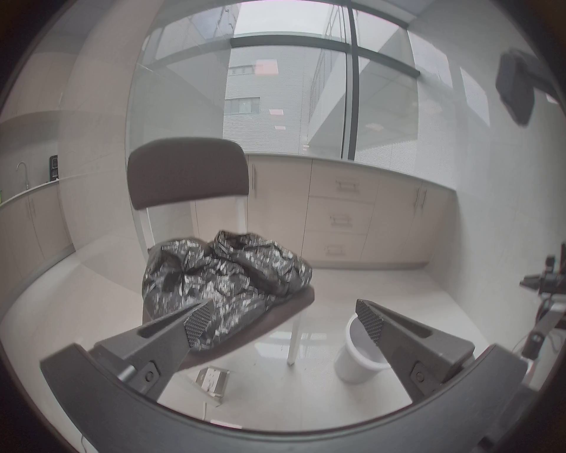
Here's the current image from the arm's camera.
Input: Tell me whether the surface at (262, 268) is closer to the camera than the surface at (322, 200). Answer in JSON.
Output: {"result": true}
Input: Say the depth of the surface at (282, 159). Use inches. Roughly is fine. Answer in JSON.
Output: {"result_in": 33}
Input: How far is the surface at (279, 112) from where the picture was taken (inches)? Roughly is fine. Answer in JSON.
Output: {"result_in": 46}
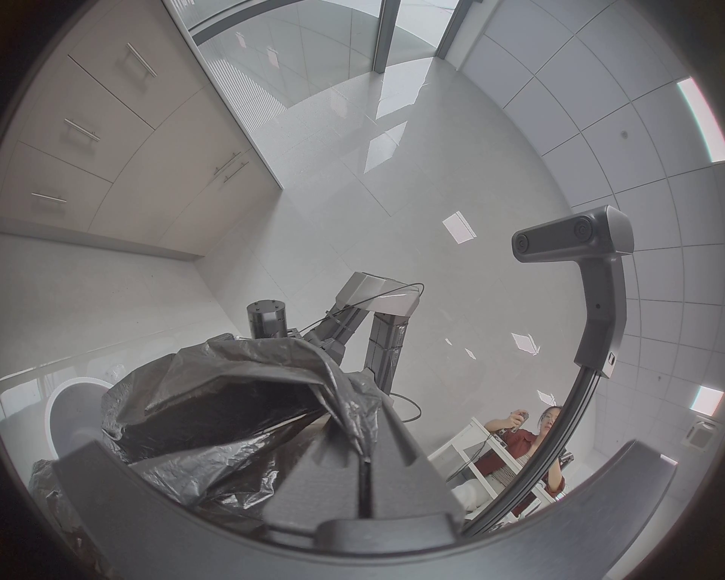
Input: Say the depth of the surface at (491, 158). Use inches. Roughly is fine. Answer in JSON.
Output: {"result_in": 47}
Input: How far is the surface at (350, 147) from where the picture was taken (inches)? Roughly is fine. Answer in JSON.
Output: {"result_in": 44}
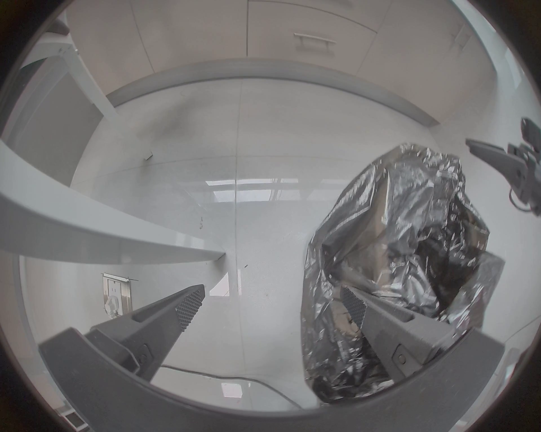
Input: Say the depth of the surface at (213, 266). Use inches. Roughly is fine. Answer in JSON.
Output: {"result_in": 12}
Input: How far is the surface at (332, 103) from where the picture was taken (inches)? Roughly is fine. Answer in JSON.
Output: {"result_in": 19}
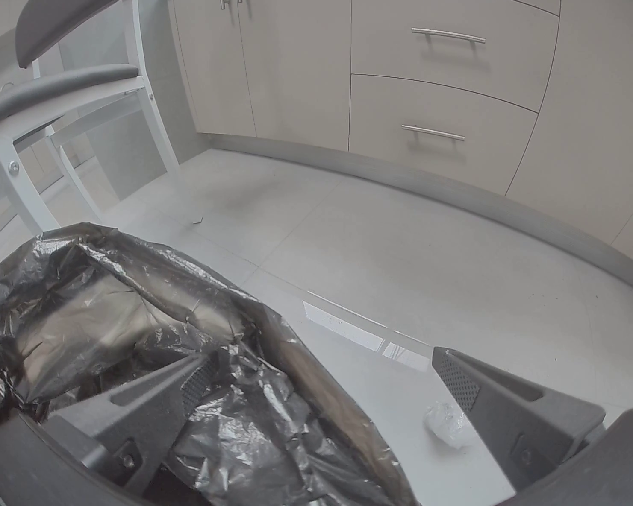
Input: Say the depth of the surface at (381, 402). Use inches. Roughly is fine. Answer in JSON.
Output: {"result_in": 11}
Input: How far is the surface at (483, 304) from where the picture was taken (inches)? Roughly is fine. Answer in JSON.
Output: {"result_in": 15}
